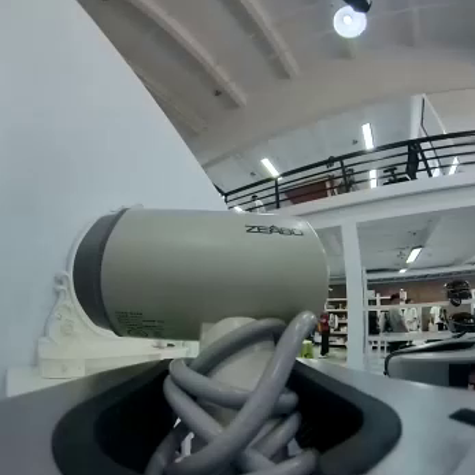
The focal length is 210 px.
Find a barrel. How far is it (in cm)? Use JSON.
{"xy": [201, 271], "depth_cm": 9.5}
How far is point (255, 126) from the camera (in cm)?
423.0
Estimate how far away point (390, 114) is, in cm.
324.2
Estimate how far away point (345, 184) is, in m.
3.024
